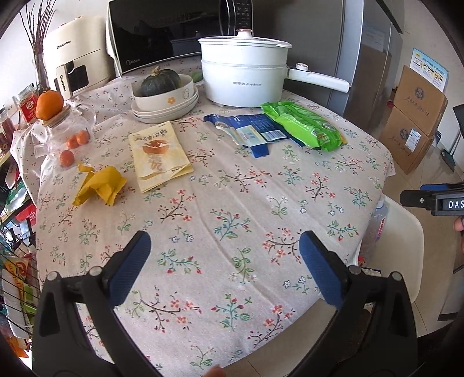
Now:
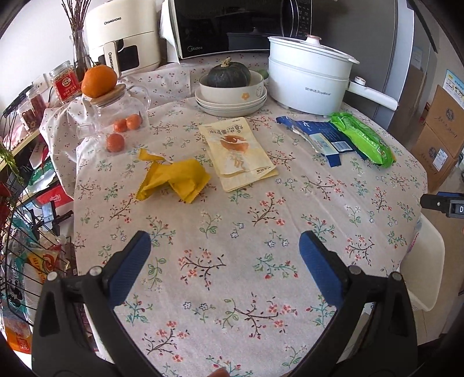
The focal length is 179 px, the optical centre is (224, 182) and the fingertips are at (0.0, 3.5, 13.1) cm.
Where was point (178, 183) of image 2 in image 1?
[100, 189]
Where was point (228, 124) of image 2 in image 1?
[154, 129]
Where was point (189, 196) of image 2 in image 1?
[109, 199]
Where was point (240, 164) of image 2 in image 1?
[157, 166]
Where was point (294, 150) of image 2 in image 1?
[216, 146]
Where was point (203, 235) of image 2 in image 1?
[119, 233]
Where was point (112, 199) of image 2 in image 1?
[61, 207]
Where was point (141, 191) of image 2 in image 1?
[76, 198]
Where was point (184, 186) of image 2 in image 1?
[104, 191]
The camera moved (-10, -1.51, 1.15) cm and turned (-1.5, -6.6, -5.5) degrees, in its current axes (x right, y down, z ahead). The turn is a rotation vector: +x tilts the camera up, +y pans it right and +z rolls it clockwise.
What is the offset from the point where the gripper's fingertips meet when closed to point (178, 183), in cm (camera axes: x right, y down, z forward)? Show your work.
In image 1: (100, 189)
Lens distortion: too large to triangulate
Depth ≈ 23.1 cm
Right of the camera = (x - centre x) · depth / focal length = (178 - 224) · 23.1 / 179 = -5.9 cm
Down from the camera = (y - centre y) · depth / focal length = (183 - 182) · 23.1 / 179 = 0.1 cm
From the fingertips = (right, down, depth) - fingertips = (-5.9, 0.1, 23.1) - (0.0, 3.5, 13.1) = (-5.9, -3.4, 10.0) cm
Between the fingers? no
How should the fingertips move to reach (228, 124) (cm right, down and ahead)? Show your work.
In image 1: (154, 129)
Lens distortion: too large to triangulate
Depth ≈ 33.5 cm
Right of the camera ≈ 0.8 cm
Down from the camera ≈ -11.4 cm
From the fingertips = (right, down, depth) - fingertips = (0.8, -11.4, 33.5) - (0.0, 3.5, 13.1) = (0.8, -14.9, 20.4) cm
Between the fingers? no
